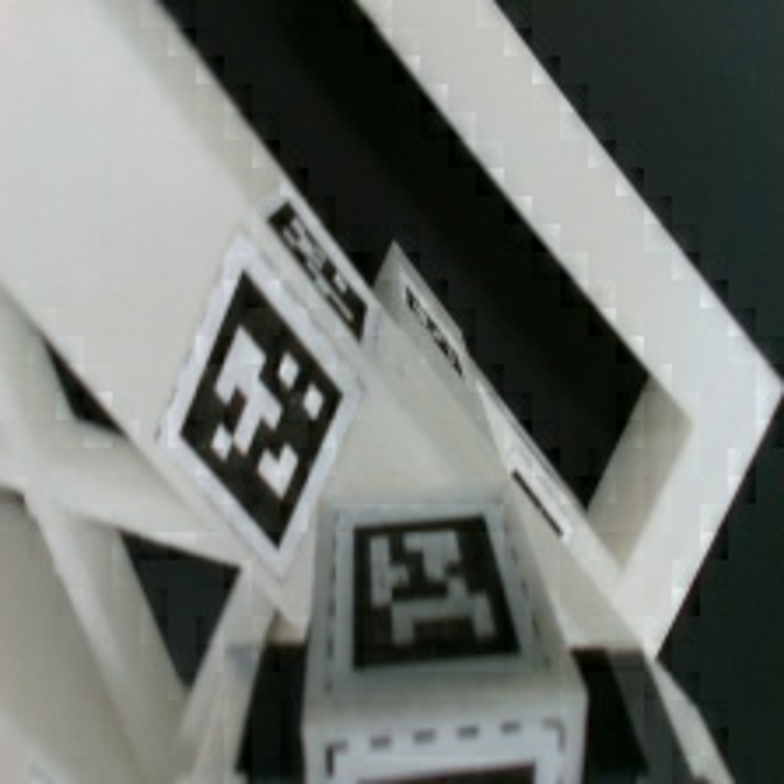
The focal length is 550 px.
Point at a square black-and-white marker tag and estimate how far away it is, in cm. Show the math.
Position in the image: (264, 407)
Edge pixels: (182, 374), (341, 436)
Span in pixels = √((341 − 182)² + (436 − 374)²) = 171 px
True span ≈ 2.8 cm
Distance from the camera = focal length × true span / span in pixels = 550 × 2.8 / 171 = 9.0 cm
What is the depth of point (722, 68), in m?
0.182
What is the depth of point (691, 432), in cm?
17.0
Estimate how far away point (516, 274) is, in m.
0.191
